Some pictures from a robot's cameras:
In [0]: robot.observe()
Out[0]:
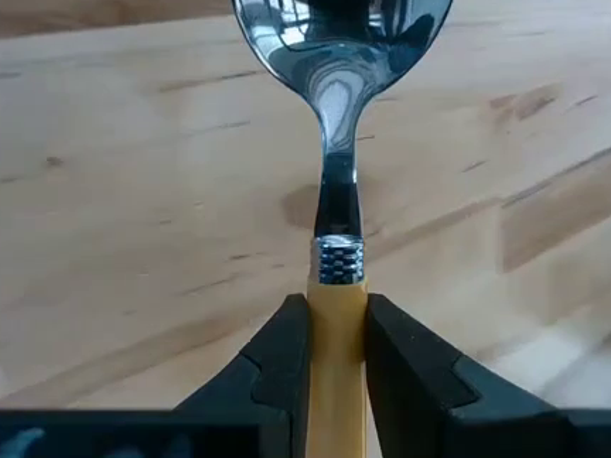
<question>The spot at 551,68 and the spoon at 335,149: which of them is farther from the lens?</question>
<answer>the spot at 551,68</answer>
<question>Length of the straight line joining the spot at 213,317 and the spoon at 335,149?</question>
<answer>8.3 cm</answer>
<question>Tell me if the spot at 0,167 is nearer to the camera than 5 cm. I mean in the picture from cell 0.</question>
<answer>no</answer>
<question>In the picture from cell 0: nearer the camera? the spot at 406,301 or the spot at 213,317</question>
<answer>the spot at 213,317</answer>
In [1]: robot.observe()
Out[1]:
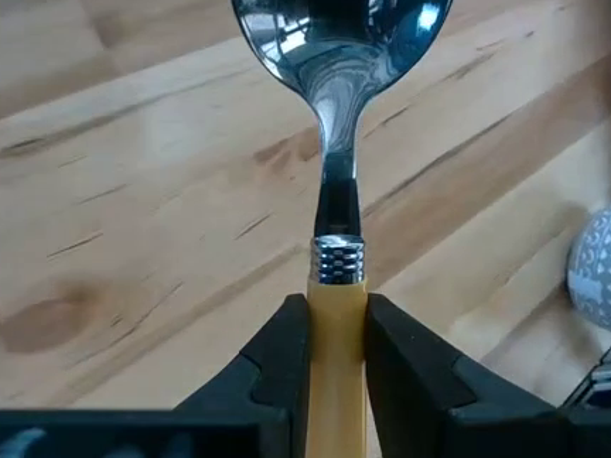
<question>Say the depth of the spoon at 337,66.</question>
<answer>9.4 cm</answer>
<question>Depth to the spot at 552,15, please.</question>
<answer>29.5 cm</answer>
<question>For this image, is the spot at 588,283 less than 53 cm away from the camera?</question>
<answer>yes</answer>
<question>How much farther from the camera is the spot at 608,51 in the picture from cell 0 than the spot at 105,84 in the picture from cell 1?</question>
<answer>9.2 cm</answer>
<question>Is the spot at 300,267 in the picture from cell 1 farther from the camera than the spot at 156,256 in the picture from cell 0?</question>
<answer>yes</answer>
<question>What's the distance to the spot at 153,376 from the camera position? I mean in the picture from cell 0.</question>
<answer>14.6 cm</answer>
